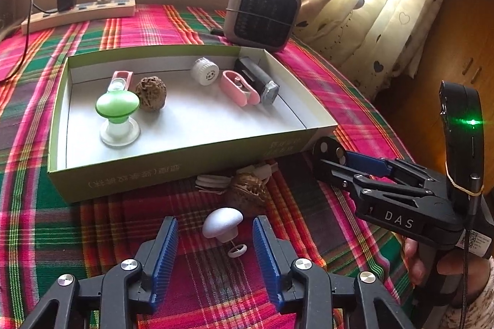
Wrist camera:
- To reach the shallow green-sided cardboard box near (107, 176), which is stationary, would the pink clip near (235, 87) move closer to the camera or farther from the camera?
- closer
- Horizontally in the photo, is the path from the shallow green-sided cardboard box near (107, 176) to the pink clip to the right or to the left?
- right
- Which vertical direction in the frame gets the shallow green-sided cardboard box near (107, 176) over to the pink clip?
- up
